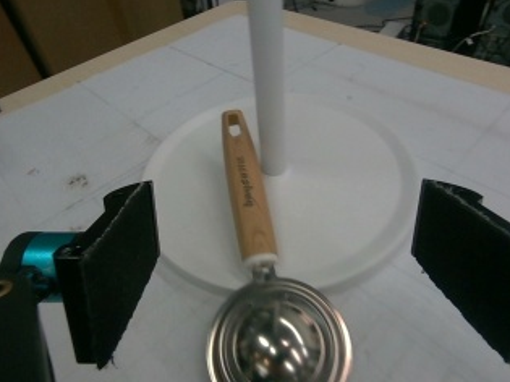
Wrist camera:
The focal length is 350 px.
The true width of the wooden handle seen at [243, 175] is 0.02 m.
